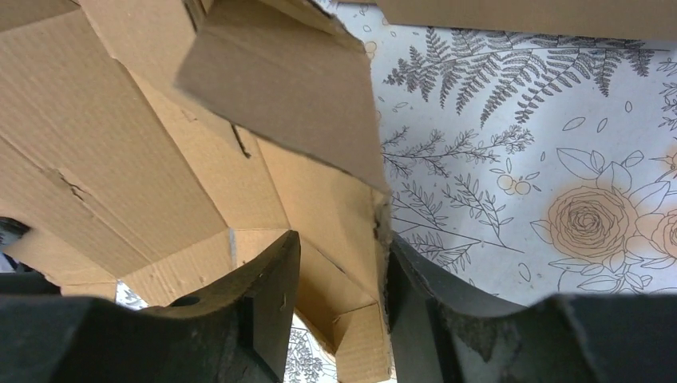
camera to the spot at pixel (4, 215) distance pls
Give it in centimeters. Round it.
19 centimeters, roughly.
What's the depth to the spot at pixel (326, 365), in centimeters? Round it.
Estimated at 25 centimeters.
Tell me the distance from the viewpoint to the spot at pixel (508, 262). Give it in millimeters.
Around 204 millimeters.
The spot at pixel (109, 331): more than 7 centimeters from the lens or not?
No
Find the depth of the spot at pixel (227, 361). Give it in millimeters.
About 61 millimeters.
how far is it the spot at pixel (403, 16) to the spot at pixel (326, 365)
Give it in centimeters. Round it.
It's about 26 centimeters.
